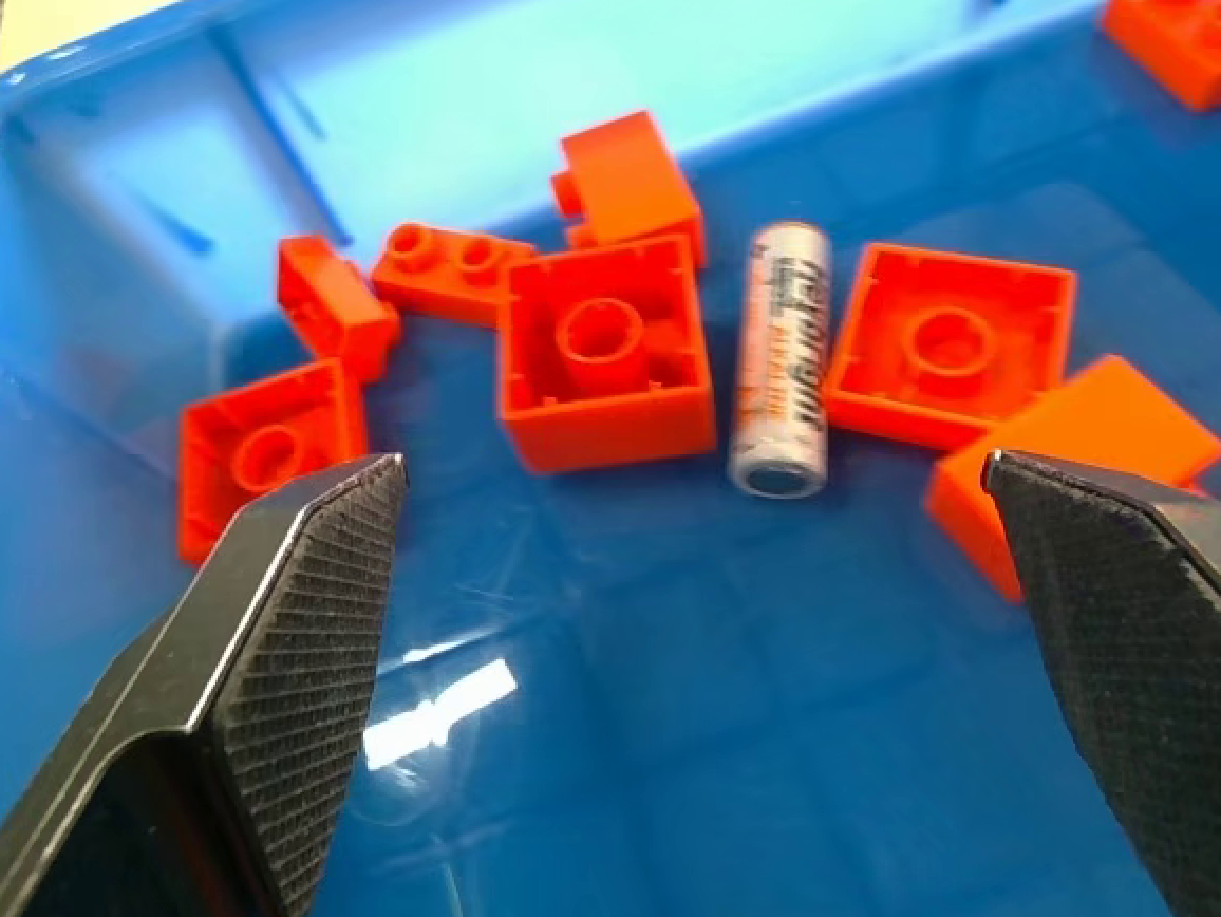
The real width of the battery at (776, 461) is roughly 0.6 inches.
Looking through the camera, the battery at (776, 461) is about 5.3 inches away.
